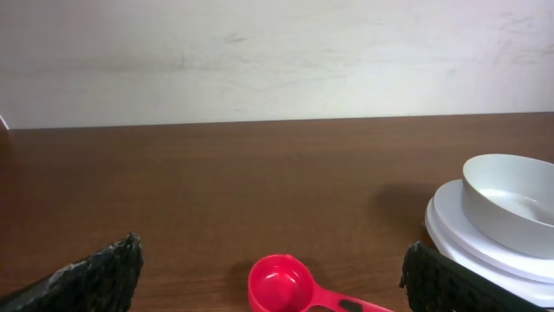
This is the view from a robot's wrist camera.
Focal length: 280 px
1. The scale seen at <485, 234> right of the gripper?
yes
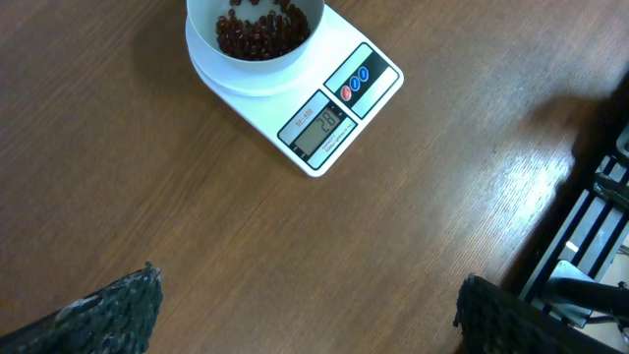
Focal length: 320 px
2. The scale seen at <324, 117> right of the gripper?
yes
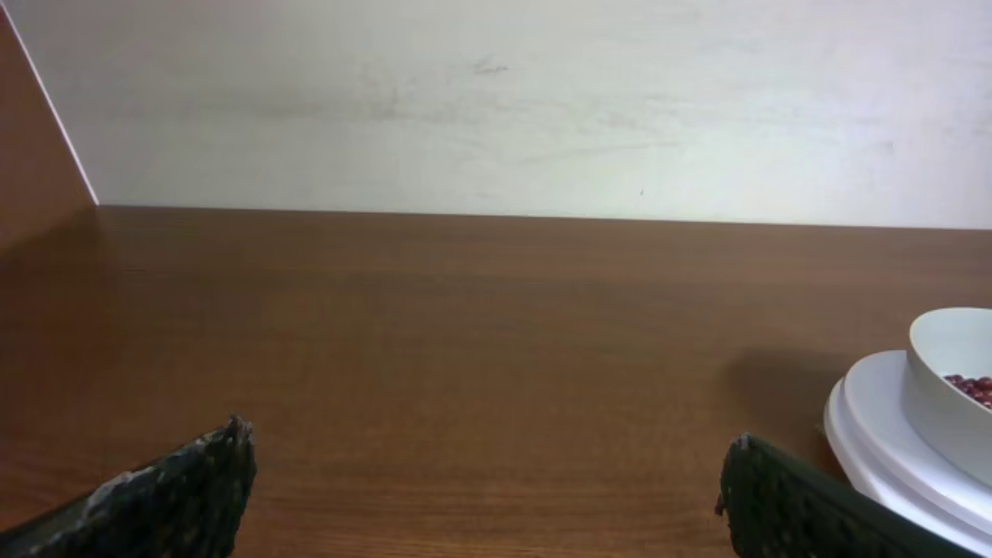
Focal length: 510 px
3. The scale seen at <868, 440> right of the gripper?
yes
